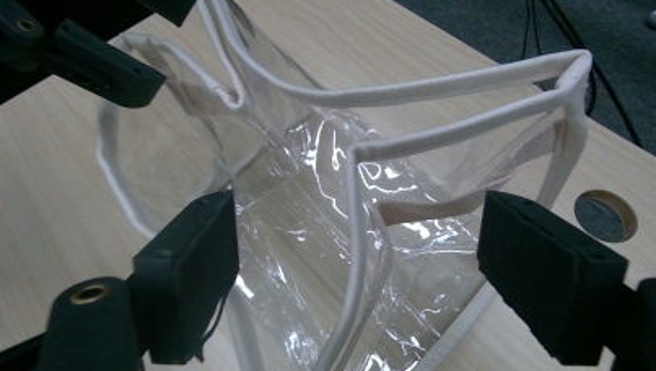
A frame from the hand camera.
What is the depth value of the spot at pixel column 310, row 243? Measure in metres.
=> 0.316
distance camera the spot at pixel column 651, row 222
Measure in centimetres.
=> 30.2
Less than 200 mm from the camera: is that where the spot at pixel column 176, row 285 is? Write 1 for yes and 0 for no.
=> 1
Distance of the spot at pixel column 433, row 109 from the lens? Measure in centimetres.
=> 37.2
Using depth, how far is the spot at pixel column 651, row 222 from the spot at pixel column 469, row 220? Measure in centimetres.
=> 15.3
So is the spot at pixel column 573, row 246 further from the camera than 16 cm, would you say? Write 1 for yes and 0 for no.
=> 0
